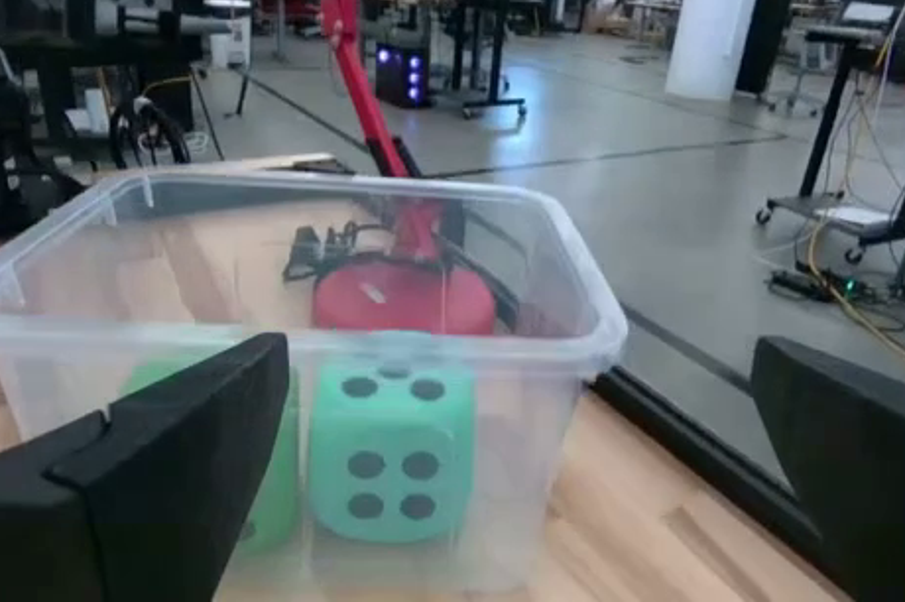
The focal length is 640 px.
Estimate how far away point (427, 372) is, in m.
0.234
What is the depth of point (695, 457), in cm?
39.3
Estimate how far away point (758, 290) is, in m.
2.680
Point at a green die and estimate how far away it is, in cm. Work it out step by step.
Pixel: (394, 408)
Opposite edges: (309, 448), (472, 454)
Apparent size = sqrt((472 - 309)**2 + (454 - 448)**2) = 163 px
Actual size ~ 6.5 cm
Distance = focal length * actual size / apparent size = 640 * 6.5 / 163 = 25.5 cm
